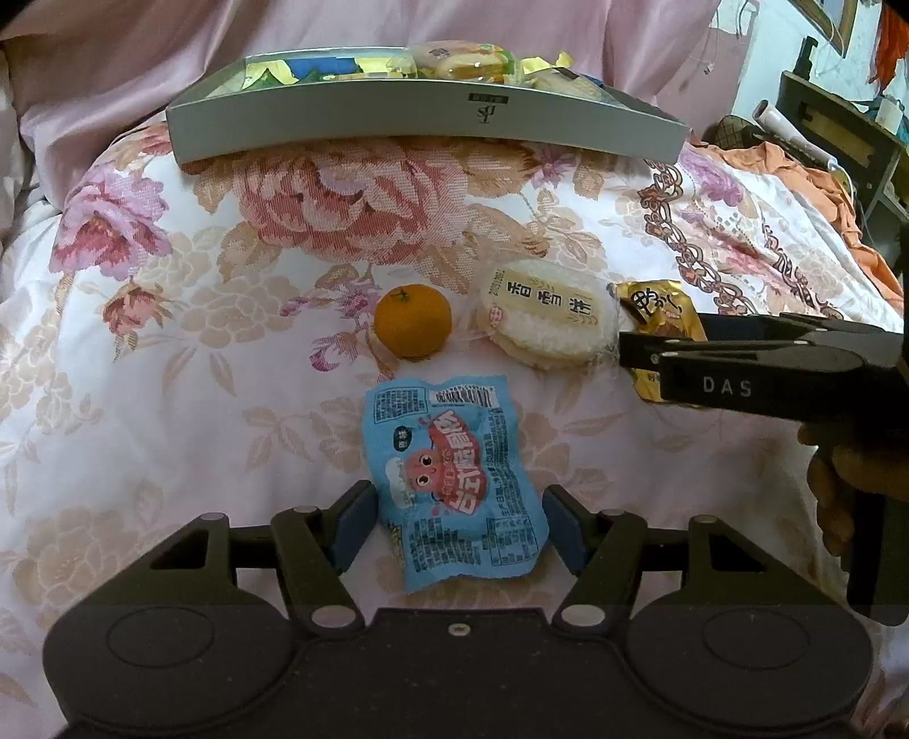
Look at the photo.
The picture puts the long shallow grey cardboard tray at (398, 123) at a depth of 200 millimetres.
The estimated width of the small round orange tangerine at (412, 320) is 36 millimetres.
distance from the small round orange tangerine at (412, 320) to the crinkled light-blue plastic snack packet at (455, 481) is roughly 75 millimetres
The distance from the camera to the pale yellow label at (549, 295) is 209 millimetres.
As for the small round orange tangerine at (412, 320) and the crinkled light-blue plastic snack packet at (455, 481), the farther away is the small round orange tangerine.
